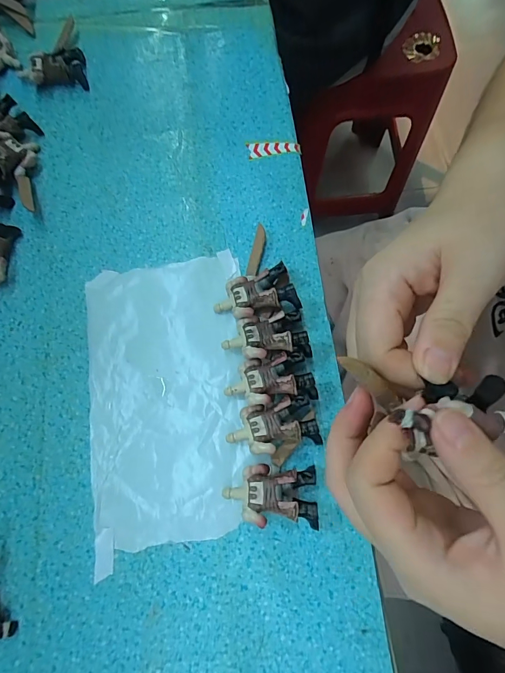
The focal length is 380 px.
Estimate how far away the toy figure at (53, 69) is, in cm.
34.2
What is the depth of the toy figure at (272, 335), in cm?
27.1
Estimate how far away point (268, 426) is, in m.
0.241
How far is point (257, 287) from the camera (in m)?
0.269
